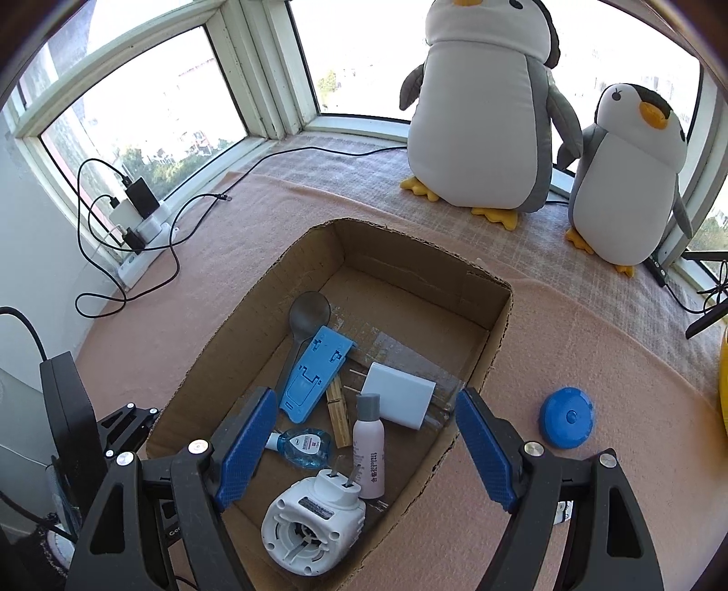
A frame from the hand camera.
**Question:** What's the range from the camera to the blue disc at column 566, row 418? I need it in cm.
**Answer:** Its depth is about 16.4 centimeters.

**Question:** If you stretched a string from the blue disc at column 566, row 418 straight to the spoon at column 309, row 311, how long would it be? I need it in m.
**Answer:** roughly 0.229 meters

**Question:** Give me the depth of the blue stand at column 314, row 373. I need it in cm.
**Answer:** Maybe 21.2 centimeters.

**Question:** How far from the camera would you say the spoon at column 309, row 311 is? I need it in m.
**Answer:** Close to 0.237 meters.

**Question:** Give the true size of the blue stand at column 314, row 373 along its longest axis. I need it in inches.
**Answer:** Best guess, 3.0 inches.

